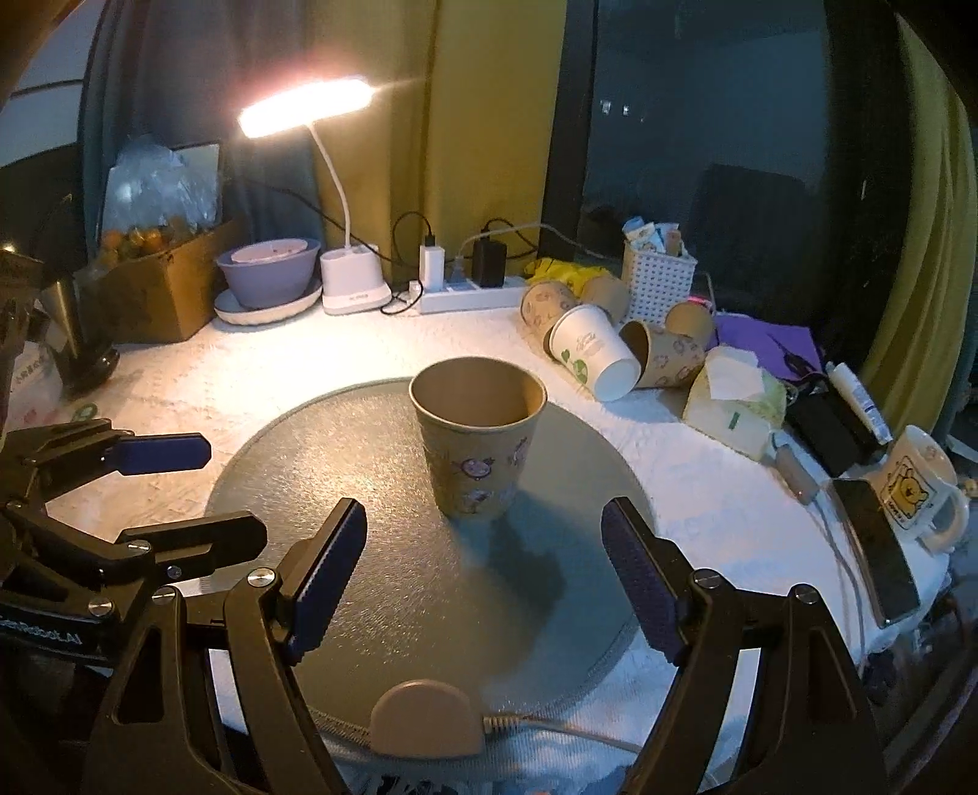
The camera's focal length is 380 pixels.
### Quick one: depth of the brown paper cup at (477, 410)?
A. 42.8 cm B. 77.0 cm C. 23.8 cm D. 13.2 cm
C.

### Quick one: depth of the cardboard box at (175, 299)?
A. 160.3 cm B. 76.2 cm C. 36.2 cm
C.

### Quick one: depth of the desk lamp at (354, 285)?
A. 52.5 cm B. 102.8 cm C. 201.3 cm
A.

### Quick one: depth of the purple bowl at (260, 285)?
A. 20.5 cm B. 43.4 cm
B.

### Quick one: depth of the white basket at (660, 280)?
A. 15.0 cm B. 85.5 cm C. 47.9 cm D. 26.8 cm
C.

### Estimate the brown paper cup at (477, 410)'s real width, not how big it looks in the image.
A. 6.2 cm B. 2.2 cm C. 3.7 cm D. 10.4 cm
A.

